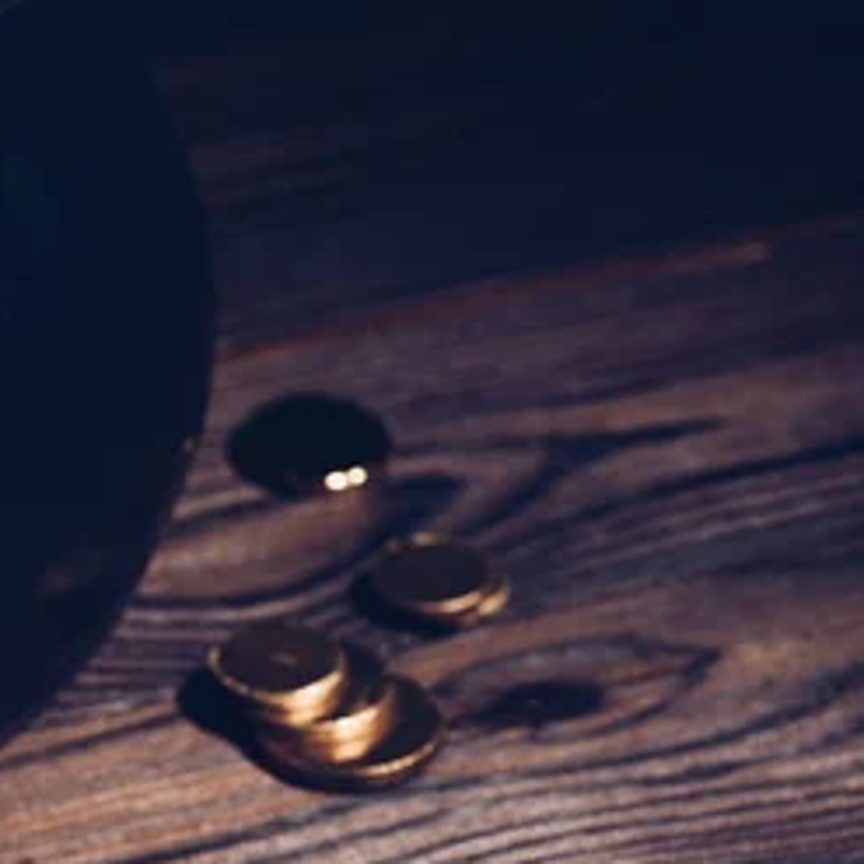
How far is the gold coin at [386, 750] from me, looking through this camera? (Unit: m)
approx. 0.879 m
Work out how long the gold coin at [386, 750] is. (Unit: m)
approx. 0.029 m
